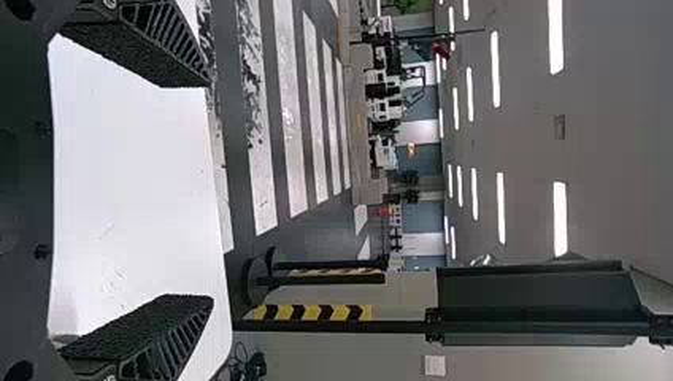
The spot at 411,178: more than 6 metres from the lens or not?
Yes
I want to know how far the spot at 615,142 is from the camera. Answer in a sentence.
In this image, the depth of the spot at 615,142 is roughly 2.70 metres.
For this image, determine the depth of the spot at 449,94. Answer in a sentence.
The camera sees the spot at 449,94 at a depth of 10.26 metres.
How far does the camera sit from the spot at 246,224? Answer in a sentence.
The distance from the camera to the spot at 246,224 is 2.30 metres.
